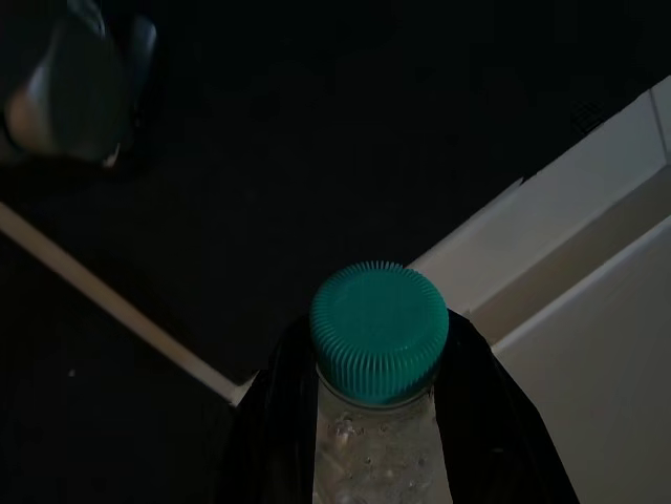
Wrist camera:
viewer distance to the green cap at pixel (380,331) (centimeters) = 8.3
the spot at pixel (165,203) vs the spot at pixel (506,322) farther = spot at pixel (506,322)
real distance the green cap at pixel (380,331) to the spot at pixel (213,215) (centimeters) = 49.0
